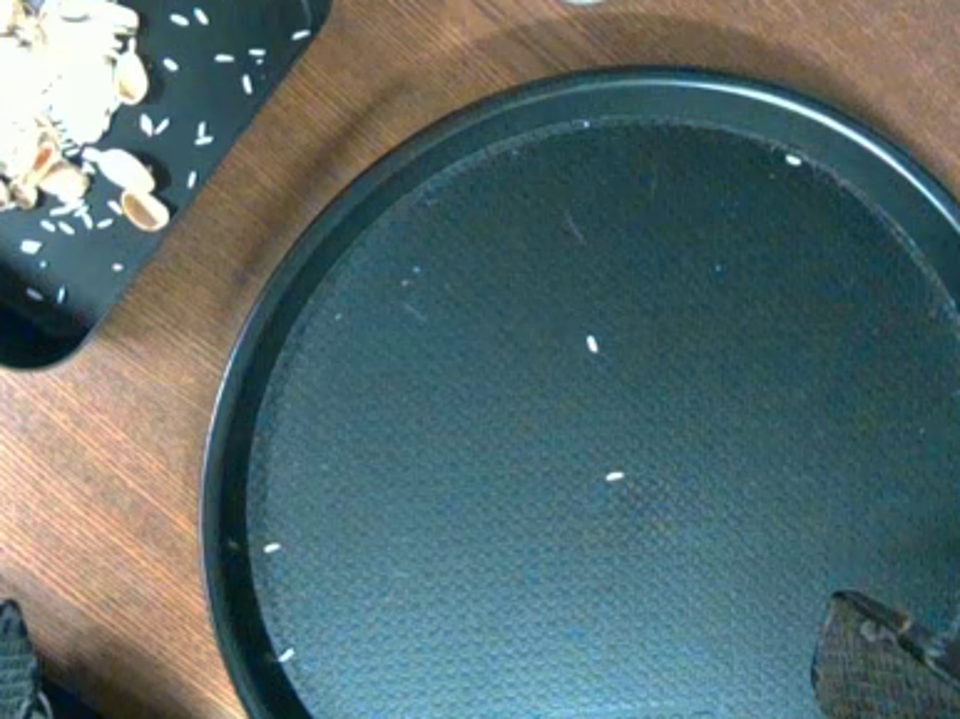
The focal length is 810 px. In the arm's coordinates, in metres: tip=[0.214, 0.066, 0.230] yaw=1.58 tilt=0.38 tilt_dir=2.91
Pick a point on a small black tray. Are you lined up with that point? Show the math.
Small black tray: pixel (18, 302)
Spot straight below the gripper: (377, 387)
Gap right in the picture: about -0.142 m
Gap up in the picture: about 0.035 m
Picture right, in the arm's axes = (cos(yaw), sin(yaw)) = (cos(1.58), sin(1.58)) = (-0.009, 1.000)
Picture up, in the arm's axes = (-sin(yaw), cos(yaw)) = (-1.000, -0.009)
Move = gap right * picture right + gap up * picture up = -0.142 * (-0.009, 1.000) + 0.035 * (-1.000, -0.009) = (-0.034, -0.142) m
Goal = tip + move = (0.214, 0.066) + (-0.034, -0.142) = (0.180, -0.076) m
Length of the move = sqrt((-0.034)^2 + (-0.142)^2) = 0.146 m
Lined up (within 0.02 m)? 0.146 >= 0.02, so no
